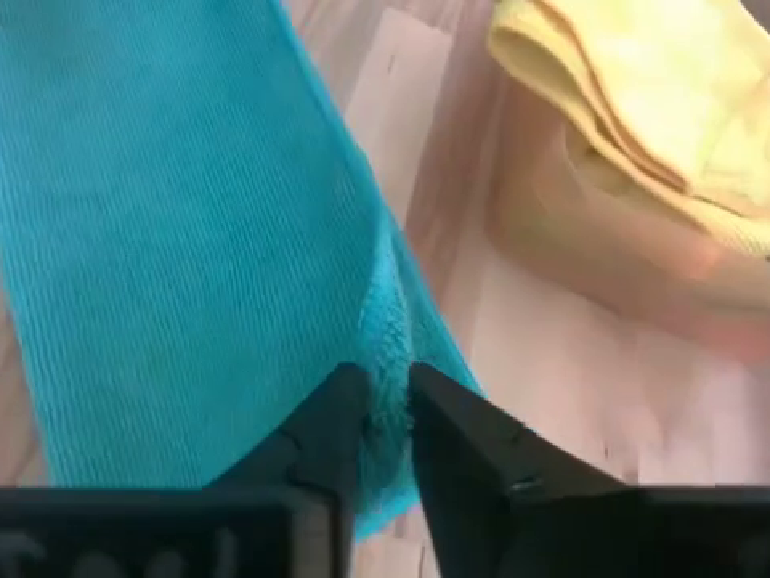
- To move the teal microfiber towel at [207, 265] farther from the middle of the picture, which way would it have to go, right or left?
= left
- Bucketing x into two bins where bin 0 is the left half, which does the part of the yellow towel at [653, 69] fall in, column 1 or column 0?
= column 1
